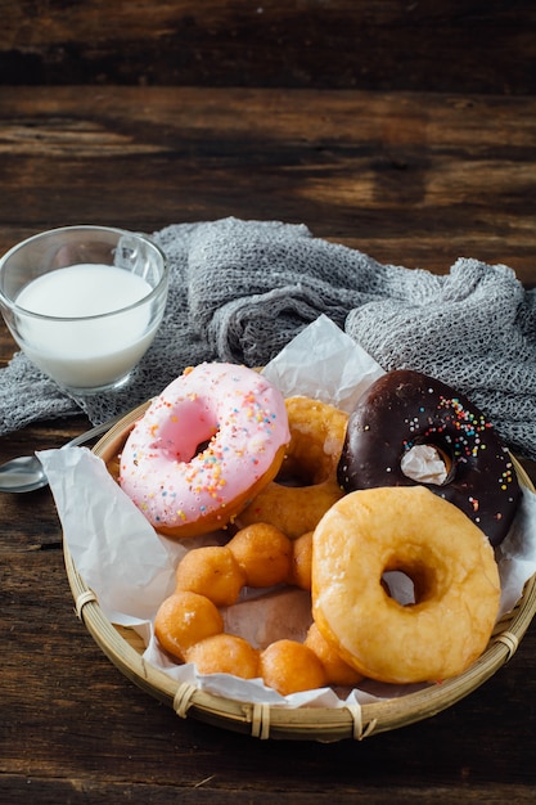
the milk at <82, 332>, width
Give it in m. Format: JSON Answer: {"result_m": 0.071}
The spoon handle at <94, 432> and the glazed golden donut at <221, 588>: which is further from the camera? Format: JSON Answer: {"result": "spoon handle"}
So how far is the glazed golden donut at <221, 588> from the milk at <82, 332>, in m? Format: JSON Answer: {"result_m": 0.171}
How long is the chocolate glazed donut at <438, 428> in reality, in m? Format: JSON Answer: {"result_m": 0.086}
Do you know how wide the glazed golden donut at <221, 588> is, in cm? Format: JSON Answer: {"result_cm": 8.6}
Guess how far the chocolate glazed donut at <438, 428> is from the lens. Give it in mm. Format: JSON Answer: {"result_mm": 666}
